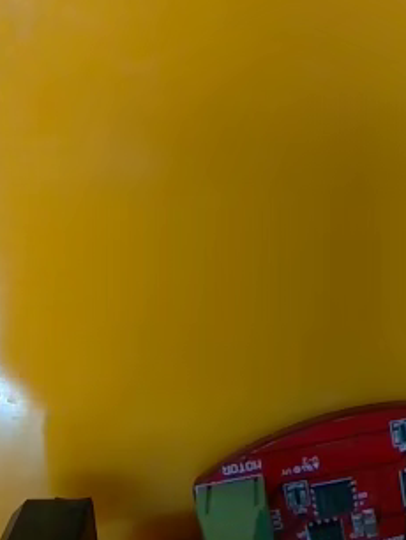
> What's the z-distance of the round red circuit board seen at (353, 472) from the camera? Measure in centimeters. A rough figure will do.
It's 11 cm away.
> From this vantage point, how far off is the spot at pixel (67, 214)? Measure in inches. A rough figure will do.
About 4 in from the camera.
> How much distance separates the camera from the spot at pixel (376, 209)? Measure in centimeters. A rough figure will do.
Looks like 9 cm.
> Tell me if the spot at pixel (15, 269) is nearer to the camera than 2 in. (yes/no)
no
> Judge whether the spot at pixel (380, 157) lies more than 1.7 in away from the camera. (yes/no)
yes
